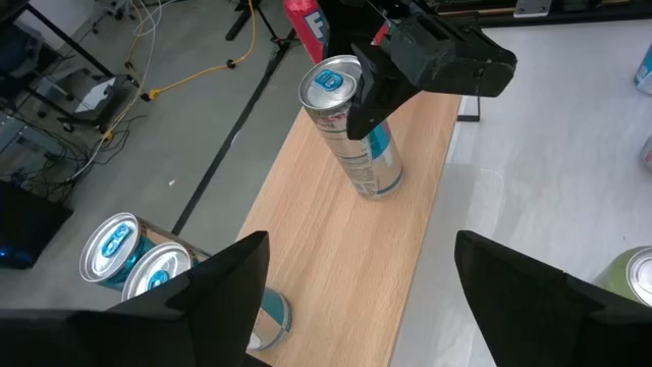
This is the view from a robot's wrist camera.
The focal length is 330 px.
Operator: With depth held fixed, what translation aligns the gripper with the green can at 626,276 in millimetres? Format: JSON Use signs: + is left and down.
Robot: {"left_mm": -211, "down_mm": 91}
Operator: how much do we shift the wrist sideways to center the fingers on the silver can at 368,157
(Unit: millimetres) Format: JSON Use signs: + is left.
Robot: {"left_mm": -21}
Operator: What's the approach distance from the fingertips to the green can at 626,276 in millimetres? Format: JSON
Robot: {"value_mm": 111}
